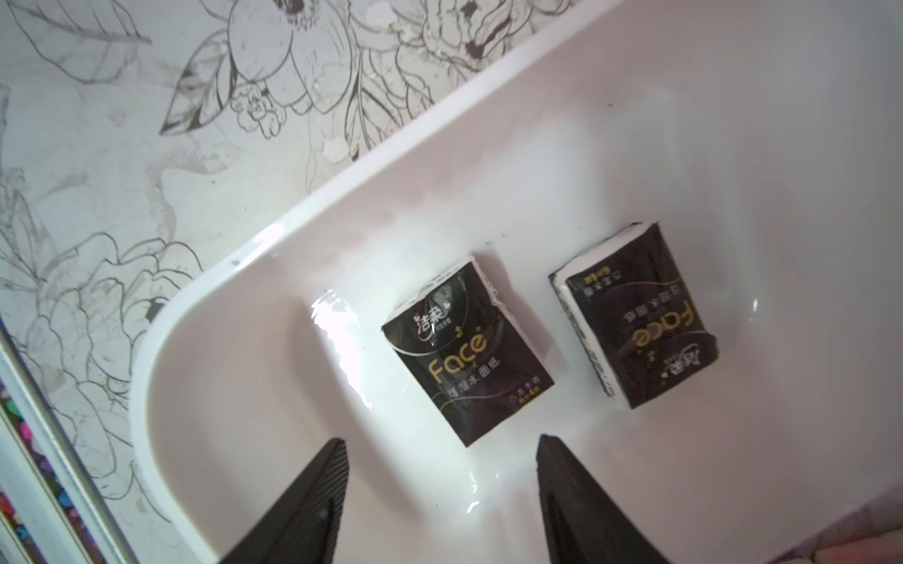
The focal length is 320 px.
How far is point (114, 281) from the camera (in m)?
0.153
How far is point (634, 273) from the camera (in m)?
0.130
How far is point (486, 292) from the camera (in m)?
0.132
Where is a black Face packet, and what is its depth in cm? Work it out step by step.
Location: (453, 333)
Opposite edges: (422, 288), (512, 414)
Size in pixels = √((512 - 422)² + (414 - 288)²) = 155 px
True size ≈ 6.4 cm
Depth = focal length · true size / size in pixels = 320 · 6.4 / 155 = 13.2 cm
